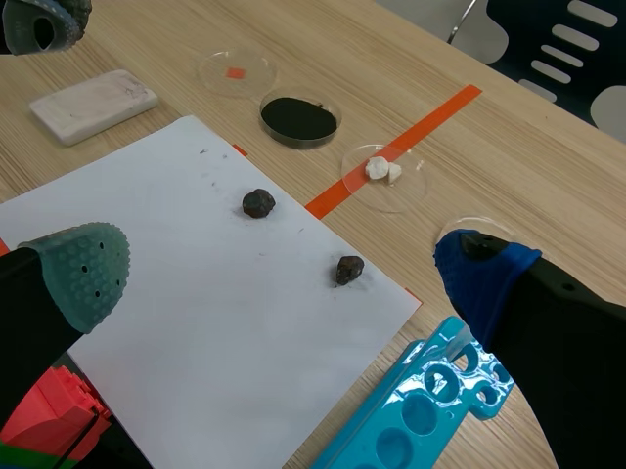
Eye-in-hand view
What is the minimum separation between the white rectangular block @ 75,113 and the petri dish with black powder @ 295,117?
approximately 10 centimeters

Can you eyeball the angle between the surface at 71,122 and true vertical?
approximately 87 deg

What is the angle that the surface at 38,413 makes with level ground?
approximately 34 deg

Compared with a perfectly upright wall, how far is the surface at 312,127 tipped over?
approximately 87 deg

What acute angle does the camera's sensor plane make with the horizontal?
approximately 34 deg

